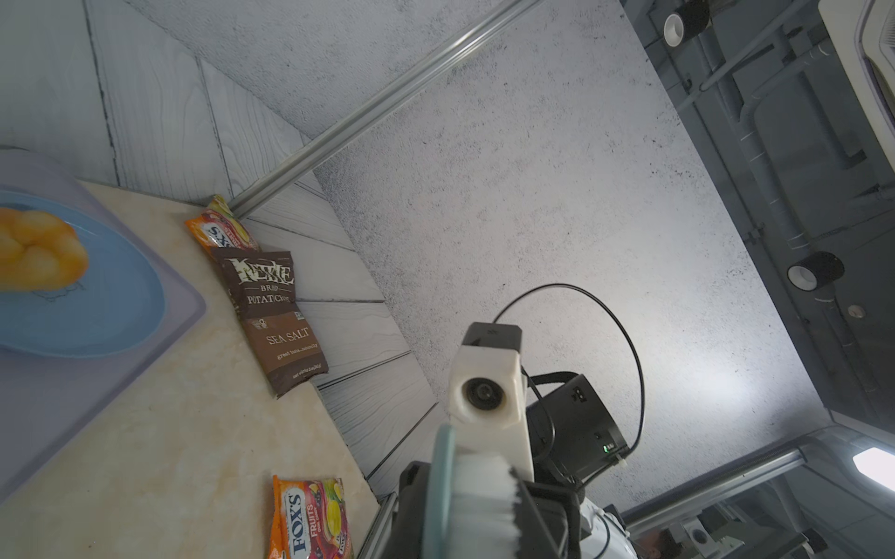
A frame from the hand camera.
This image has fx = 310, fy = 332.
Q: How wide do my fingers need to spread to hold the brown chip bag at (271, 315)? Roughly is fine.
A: About 11 cm across.
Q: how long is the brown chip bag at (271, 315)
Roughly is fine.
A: It's 26 cm long.
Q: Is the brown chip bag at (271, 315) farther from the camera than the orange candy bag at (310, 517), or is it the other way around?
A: Probably the brown chip bag.
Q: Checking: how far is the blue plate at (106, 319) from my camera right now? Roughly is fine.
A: Depth: 37 cm.
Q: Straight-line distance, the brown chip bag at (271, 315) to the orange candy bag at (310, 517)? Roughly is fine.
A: Around 32 cm, point to point.
